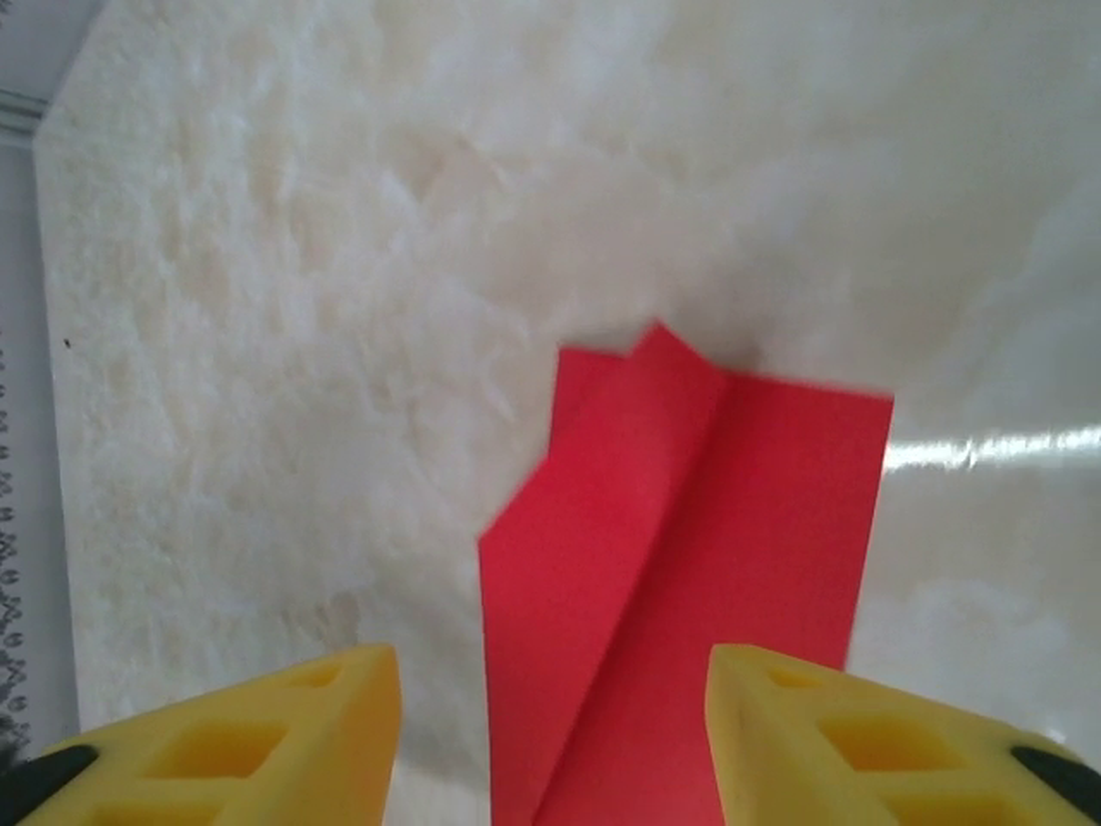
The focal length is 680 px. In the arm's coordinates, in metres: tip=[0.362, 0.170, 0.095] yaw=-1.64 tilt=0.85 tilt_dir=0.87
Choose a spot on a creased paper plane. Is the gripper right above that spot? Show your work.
Creased paper plane: at (688, 568)
Spot straight below the gripper: (796, 578)
Error right in the picture ≈ -0.028 m
Error up in the picture ≈ -0.001 m
Picture right, in the arm's axes = (cos(yaw), sin(yaw)) = (cos(-1.64), sin(-1.64)) = (-0.069, -0.998)
Picture up, in the arm's axes = (-sin(yaw), cos(yaw)) = (0.998, -0.069)
Move = error right × picture right + error up × picture up = -0.028 × (-0.069, -0.998) + (-0.001) × (0.998, -0.069) = (0.001, 0.028) m
Target = tip + move = (0.362, 0.170) + (0.001, 0.028) = (0.363, 0.198) m
Length of the move = √(0.001² + 0.028²) = 0.028 m
Lined up (within 0.02 m)? 0.028 ≥ 0.02, so no
